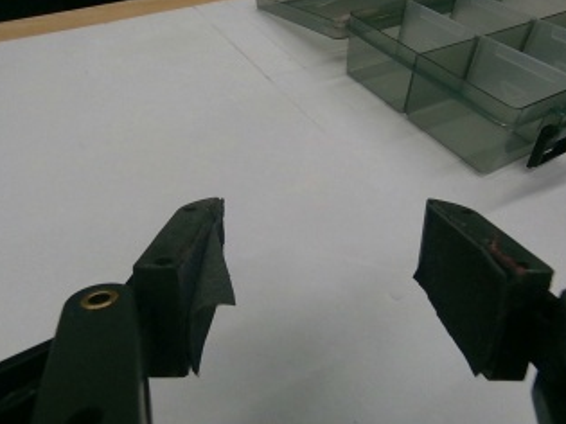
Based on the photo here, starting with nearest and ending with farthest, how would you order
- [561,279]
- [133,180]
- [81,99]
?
[561,279]
[133,180]
[81,99]

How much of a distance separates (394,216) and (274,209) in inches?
2.27

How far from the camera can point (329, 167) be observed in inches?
8.26

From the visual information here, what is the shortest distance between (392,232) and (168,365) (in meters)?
0.129

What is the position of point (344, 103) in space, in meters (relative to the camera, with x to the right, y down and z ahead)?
(0.040, -0.070, 0.252)

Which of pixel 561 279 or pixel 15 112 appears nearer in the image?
pixel 561 279

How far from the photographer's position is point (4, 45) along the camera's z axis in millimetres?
308

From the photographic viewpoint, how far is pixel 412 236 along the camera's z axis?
7.03 inches

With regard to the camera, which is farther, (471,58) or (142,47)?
(142,47)

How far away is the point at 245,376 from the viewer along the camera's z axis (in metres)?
0.136

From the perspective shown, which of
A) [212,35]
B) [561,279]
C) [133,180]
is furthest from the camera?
[212,35]

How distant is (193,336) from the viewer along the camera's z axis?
77mm

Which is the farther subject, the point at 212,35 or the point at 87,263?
the point at 212,35

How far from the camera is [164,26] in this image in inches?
13.11

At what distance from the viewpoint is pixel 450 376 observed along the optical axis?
0.136m

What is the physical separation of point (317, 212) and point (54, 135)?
0.163m

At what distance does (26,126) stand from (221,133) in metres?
0.119

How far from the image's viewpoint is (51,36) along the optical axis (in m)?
0.321

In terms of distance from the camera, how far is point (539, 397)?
6.5 centimetres

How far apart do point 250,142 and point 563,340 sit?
0.185 meters

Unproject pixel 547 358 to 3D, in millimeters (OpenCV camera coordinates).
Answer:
(44, 24, 64)

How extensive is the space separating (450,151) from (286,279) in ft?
0.411

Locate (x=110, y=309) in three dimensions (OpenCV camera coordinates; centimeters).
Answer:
(-2.8, 1.6, 6.4)
